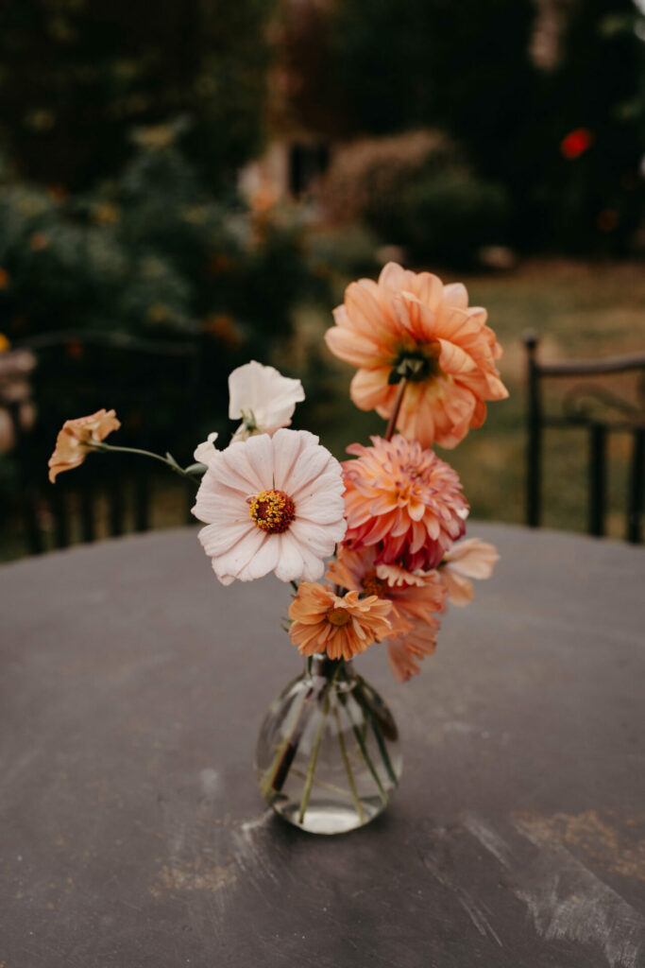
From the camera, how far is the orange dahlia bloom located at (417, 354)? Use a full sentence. Relative to the camera, the orange dahlia bloom located at (417, 354) sits at a depth of 70.6 centimetres.
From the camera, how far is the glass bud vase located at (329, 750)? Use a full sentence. Relative to the camera, the glass bud vase located at (329, 750) sits at a depth of 74.4 centimetres.
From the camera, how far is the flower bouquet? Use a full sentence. Relative to the camera, the flower bouquet sits at a depth of 66.9 centimetres.
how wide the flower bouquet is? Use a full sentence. The estimated width of the flower bouquet is 22.6 centimetres.
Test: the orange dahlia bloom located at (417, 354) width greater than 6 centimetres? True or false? true
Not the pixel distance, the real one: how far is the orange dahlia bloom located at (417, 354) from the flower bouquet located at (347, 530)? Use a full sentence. The vector from the orange dahlia bloom located at (417, 354) to the flower bouquet located at (347, 530) has a length of 10.4 centimetres.
